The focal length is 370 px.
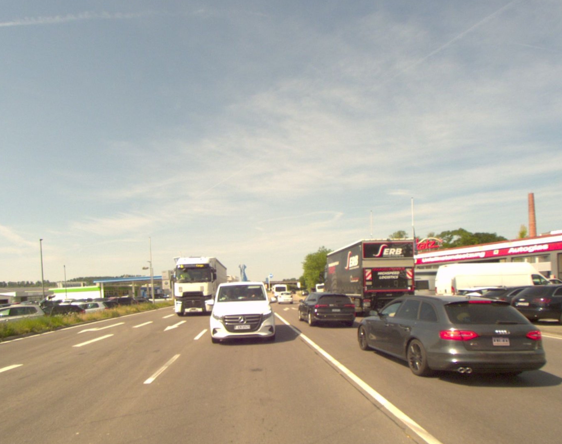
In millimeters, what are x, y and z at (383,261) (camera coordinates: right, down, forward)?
(4618, 1895, 17539)

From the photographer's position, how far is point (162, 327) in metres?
16.7

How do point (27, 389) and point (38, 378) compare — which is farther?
point (38, 378)

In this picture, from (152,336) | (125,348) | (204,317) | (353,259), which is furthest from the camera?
(204,317)

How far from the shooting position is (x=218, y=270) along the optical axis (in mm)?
27942

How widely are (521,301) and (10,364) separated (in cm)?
1664

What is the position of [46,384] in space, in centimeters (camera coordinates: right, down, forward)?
(-453, 308, 636)

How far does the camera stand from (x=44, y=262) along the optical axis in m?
35.8

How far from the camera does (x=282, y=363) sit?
8.00 m

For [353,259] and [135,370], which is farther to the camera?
[353,259]

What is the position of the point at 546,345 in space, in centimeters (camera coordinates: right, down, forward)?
(338, 160, 486)

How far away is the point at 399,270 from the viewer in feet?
57.4

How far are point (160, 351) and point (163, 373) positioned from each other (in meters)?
3.10

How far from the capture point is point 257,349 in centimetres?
1010

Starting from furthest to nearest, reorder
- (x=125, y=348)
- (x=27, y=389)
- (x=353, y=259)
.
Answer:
(x=353, y=259) → (x=125, y=348) → (x=27, y=389)

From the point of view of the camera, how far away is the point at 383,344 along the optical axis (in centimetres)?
764

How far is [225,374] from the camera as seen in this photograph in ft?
22.8

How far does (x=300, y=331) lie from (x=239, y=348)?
166 inches

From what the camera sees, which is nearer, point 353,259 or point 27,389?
point 27,389

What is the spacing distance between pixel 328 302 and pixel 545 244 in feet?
97.4

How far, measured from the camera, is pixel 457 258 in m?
42.4

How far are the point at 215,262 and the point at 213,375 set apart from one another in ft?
62.5

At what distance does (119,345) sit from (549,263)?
121 feet
